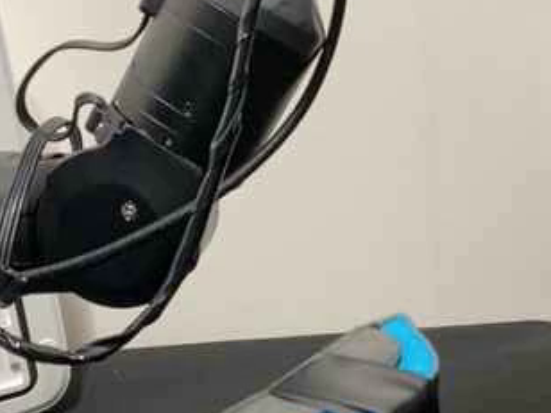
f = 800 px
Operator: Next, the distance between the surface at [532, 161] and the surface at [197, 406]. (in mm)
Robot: 354mm.
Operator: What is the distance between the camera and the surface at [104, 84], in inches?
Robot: 27.1in.
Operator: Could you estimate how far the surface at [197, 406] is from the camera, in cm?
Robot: 61.7cm.
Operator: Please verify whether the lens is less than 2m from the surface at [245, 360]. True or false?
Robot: True.
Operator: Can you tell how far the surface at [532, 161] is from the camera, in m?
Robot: 0.698m.
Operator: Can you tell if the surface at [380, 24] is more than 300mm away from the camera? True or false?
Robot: True.
